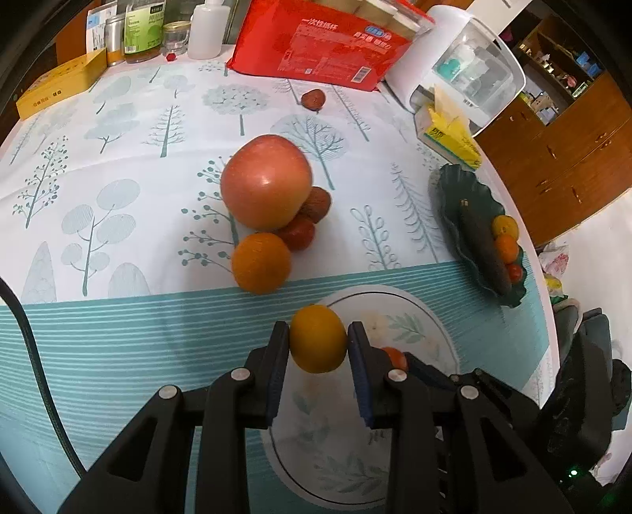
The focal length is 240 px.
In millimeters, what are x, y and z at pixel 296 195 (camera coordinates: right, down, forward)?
(-12, -47, 154)

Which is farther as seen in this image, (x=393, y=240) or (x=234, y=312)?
(x=393, y=240)

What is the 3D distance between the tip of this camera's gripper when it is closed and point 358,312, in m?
0.072

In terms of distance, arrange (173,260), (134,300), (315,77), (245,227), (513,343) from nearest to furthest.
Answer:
(134,300)
(173,260)
(245,227)
(513,343)
(315,77)

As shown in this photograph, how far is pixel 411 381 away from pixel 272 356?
0.172 ft

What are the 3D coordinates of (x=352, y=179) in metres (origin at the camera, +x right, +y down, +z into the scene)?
(0.042, -0.097, 0.250)

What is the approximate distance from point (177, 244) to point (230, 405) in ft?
0.453

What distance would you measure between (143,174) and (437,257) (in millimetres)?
316

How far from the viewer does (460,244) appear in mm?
246

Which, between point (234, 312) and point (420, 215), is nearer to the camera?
point (234, 312)

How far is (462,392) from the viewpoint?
6.4 centimetres

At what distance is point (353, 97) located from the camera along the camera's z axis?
344mm

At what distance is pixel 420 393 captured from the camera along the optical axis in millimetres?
64

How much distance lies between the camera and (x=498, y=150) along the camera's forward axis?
4.414ft

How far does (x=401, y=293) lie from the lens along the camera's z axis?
216mm

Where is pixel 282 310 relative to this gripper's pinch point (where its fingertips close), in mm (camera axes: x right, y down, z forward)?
(-23, -4, 41)

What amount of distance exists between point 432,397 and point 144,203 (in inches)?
8.84

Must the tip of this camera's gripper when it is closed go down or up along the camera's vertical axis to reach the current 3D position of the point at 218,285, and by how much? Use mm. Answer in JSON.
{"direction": "up", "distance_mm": 23}

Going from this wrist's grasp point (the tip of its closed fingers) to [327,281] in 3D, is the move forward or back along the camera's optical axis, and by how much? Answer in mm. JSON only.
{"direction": "forward", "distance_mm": 63}

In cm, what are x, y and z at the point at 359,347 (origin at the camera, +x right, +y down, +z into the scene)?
(1.9, 3.3, 9.6)

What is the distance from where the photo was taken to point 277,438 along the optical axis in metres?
0.135

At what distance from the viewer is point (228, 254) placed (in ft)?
0.565

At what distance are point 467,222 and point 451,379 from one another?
220 millimetres

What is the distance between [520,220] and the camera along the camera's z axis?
466mm

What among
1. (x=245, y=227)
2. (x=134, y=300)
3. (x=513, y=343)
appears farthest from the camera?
(x=513, y=343)
